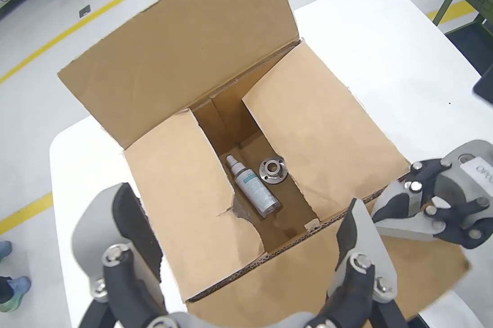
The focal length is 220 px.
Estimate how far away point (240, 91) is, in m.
0.322
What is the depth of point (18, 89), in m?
1.638
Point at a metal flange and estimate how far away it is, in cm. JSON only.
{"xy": [273, 168], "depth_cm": 39.9}
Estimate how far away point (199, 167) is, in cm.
28.1
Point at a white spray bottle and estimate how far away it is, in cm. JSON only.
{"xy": [253, 186], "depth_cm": 37.1}
